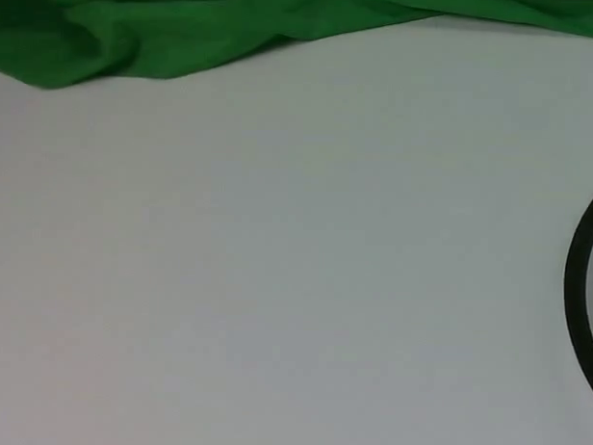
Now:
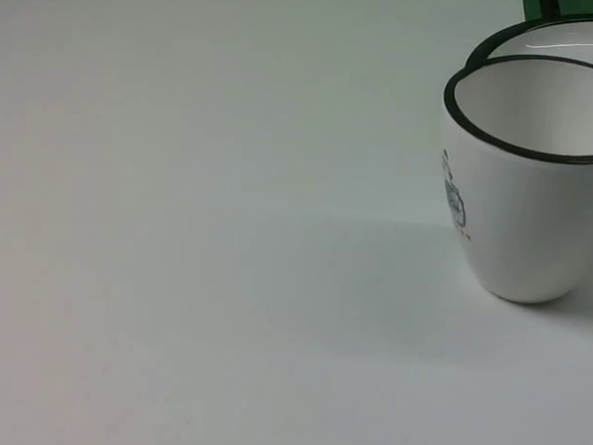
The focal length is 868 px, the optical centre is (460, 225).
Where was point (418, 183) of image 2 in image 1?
out of view
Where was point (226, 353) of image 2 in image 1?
out of view
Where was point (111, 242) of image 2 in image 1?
out of view
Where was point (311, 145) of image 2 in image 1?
[391, 437]
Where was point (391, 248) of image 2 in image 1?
out of view
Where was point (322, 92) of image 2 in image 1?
[391, 319]
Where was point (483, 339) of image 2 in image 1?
out of view
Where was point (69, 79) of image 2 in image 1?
[92, 350]
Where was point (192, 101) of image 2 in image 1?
[238, 369]
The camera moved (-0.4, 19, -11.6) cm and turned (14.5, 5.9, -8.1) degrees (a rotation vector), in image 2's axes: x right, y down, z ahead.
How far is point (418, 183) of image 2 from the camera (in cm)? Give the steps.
Match in image 1: out of view, so can't triangulate
Depth by eye: about 39.1 cm
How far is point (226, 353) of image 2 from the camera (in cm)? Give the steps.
Match in image 1: out of view, so can't triangulate
Depth by eye: about 29.9 cm
